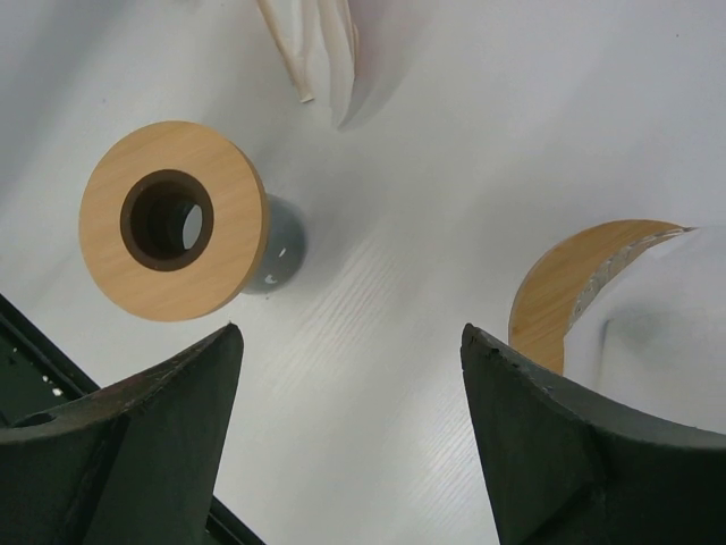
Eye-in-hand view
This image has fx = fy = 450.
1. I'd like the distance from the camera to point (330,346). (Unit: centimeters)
38.9
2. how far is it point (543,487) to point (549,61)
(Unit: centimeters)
37.7
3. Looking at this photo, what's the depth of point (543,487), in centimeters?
8.4
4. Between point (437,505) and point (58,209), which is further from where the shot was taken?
point (58,209)
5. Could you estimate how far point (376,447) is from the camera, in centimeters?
38.0
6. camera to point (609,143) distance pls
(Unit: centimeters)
35.7
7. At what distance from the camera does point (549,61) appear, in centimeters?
36.7
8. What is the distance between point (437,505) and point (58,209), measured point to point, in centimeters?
45.1
